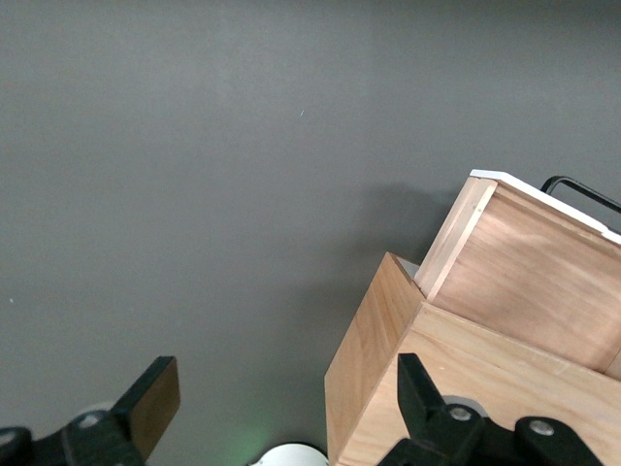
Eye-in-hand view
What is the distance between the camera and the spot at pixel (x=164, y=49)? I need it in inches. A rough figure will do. About 21 in.
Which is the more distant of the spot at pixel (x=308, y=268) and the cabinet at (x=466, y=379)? The spot at pixel (x=308, y=268).
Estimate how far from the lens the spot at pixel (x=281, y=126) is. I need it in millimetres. About 568 mm.
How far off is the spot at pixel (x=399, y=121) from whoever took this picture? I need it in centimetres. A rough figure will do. About 56 cm.
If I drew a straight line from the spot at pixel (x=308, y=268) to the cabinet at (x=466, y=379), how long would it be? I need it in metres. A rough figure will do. About 0.29 m.
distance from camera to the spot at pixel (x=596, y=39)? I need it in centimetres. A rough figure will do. About 53 cm.
